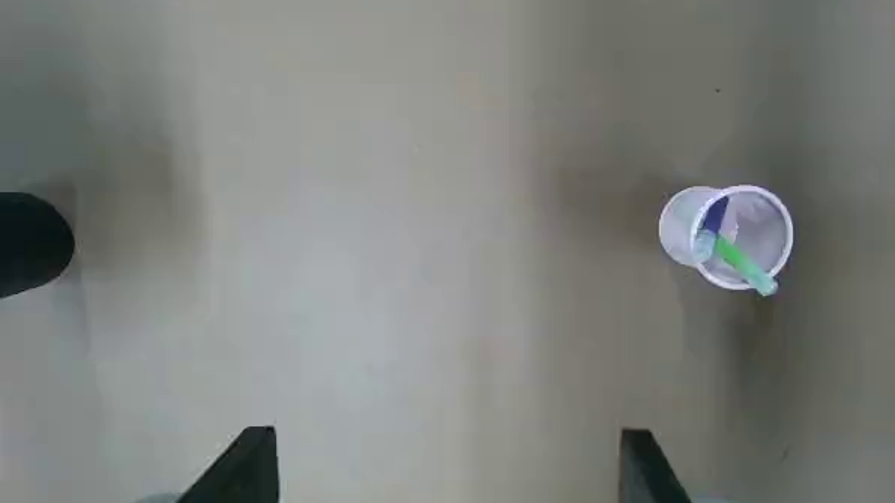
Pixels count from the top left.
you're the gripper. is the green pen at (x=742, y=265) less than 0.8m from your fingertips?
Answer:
yes
